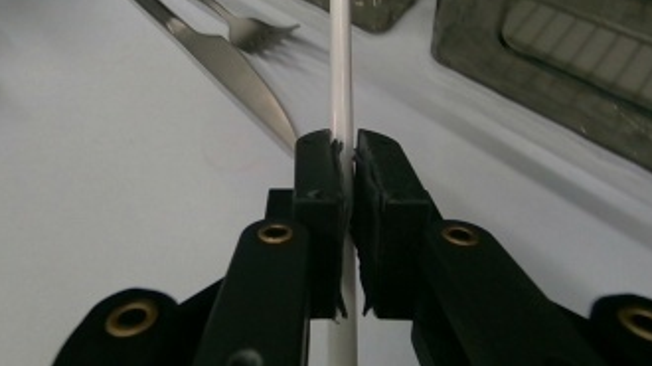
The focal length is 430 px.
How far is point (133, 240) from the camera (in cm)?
20.1
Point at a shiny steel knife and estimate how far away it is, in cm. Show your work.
Position in the image: (212, 48)
Edge pixels: (195, 59), (217, 36)
Apparent size = √((217 − 195)² + (59 − 36)²) = 32 px
Real size ≈ 1.9 cm
Distance from the camera = focal length × real size / apparent size = 430 × 1.9 / 32 = 25.5 cm
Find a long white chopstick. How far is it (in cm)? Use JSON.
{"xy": [338, 343], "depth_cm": 8.7}
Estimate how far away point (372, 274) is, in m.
0.077
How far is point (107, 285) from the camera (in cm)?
19.1
